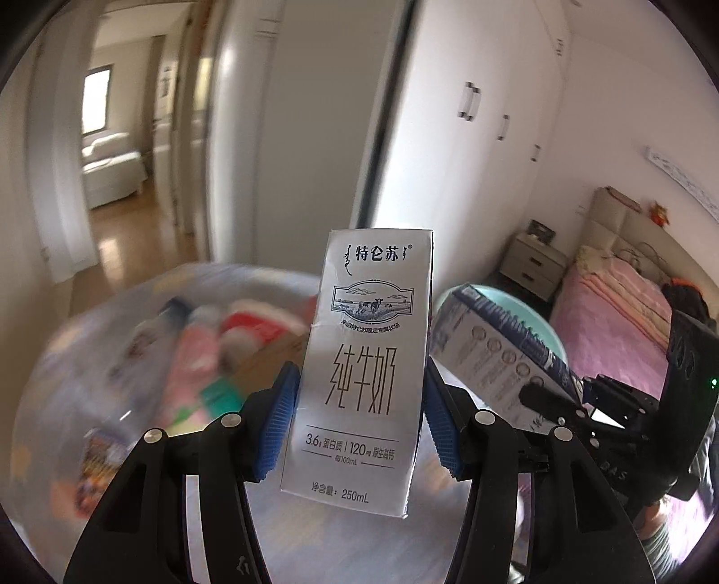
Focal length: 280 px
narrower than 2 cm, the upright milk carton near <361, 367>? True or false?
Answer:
false
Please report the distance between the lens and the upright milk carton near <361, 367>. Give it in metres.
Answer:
0.11 m
